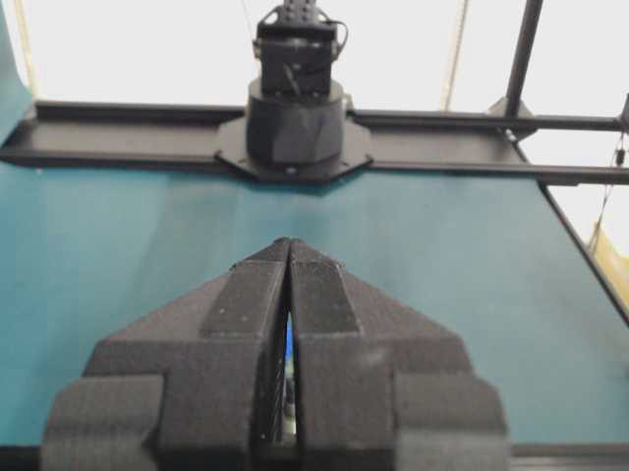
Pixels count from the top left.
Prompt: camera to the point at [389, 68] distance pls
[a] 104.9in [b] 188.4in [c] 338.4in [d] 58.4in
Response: [d] 58.4in

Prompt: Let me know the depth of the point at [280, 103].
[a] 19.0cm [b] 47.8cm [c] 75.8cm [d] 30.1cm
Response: [c] 75.8cm

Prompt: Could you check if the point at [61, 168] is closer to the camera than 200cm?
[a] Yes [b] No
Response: [a] Yes

